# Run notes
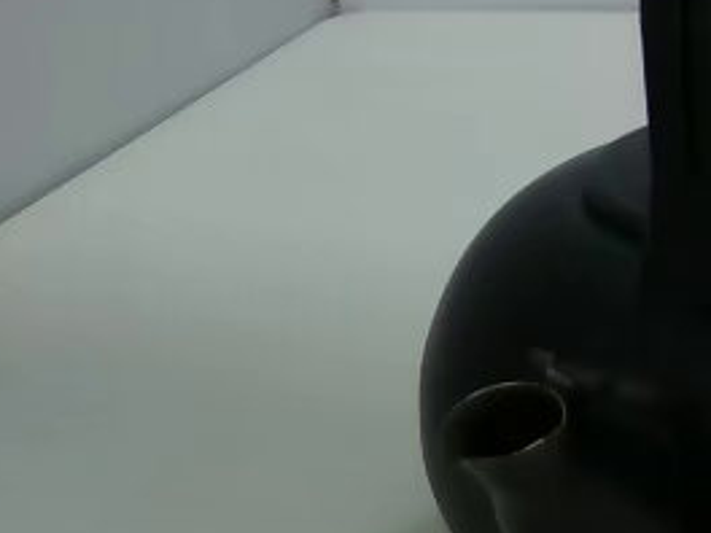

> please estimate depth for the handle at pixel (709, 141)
Depth: 260 mm.
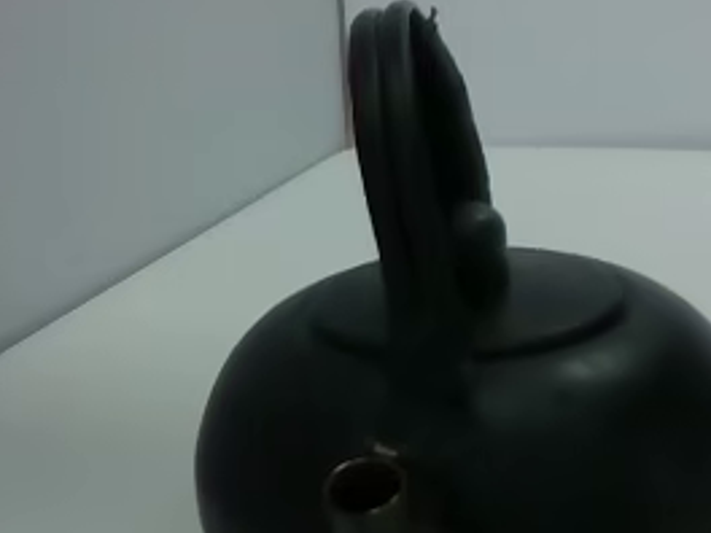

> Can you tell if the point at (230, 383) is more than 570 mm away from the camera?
No
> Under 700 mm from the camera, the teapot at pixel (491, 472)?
Yes
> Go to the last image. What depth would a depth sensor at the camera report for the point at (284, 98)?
It's roughly 814 mm from the lens.
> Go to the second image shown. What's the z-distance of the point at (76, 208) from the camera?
Close to 668 mm.
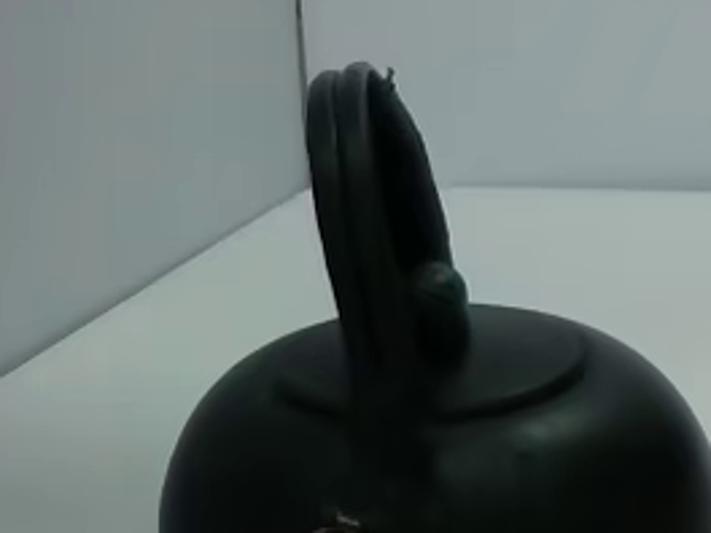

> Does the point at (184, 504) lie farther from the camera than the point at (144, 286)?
No
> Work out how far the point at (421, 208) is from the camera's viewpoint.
369 mm from the camera.
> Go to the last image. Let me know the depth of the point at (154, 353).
The camera is 657 mm from the point at (154, 353).
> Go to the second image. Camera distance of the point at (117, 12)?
Roughly 680 mm.
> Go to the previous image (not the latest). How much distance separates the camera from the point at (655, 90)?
Maybe 816 mm.
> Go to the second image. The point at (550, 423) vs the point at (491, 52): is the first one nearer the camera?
Yes
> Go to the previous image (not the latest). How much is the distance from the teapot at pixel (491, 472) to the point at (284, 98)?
Roughly 492 mm in a straight line.
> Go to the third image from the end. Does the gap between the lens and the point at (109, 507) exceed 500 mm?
No
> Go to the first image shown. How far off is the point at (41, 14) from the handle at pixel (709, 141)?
Around 359 mm, point to point.
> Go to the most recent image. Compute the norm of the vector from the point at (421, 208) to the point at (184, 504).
Close to 88 mm.
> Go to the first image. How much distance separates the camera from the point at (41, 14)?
Its depth is about 573 mm.
